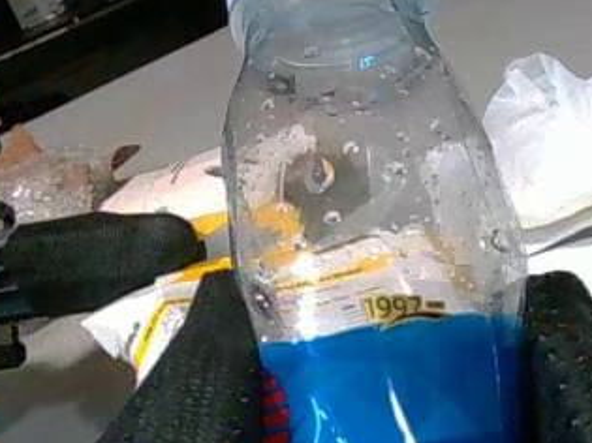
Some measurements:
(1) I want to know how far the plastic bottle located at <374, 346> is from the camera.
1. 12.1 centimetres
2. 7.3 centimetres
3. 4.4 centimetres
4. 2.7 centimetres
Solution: 2
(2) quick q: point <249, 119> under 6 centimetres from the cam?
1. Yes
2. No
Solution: 2
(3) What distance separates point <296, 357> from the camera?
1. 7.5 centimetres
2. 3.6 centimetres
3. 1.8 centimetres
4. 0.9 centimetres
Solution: 1
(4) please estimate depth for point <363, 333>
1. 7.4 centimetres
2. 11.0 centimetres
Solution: 1
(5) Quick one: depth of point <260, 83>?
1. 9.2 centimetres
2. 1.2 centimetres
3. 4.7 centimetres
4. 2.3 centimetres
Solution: 1
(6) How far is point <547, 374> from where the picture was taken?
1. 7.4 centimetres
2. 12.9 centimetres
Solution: 1
